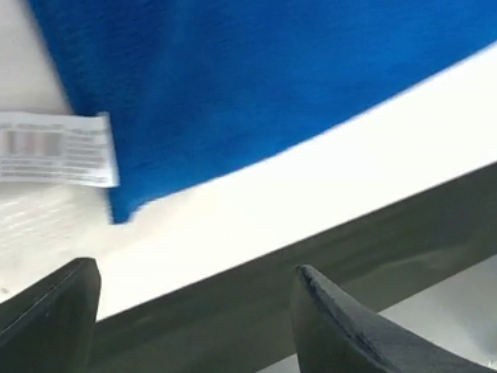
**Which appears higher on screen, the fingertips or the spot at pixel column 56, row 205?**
In the frame, the spot at pixel column 56, row 205 appears higher than the fingertips.

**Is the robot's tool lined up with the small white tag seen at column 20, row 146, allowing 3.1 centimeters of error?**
no

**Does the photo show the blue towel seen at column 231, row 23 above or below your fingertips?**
The blue towel seen at column 231, row 23 appears above the fingertips in the photo.

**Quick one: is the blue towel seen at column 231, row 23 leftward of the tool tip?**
no

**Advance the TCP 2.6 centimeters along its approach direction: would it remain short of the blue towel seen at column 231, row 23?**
yes

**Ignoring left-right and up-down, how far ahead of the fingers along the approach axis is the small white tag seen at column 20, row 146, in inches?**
Close to 1.1 inches.

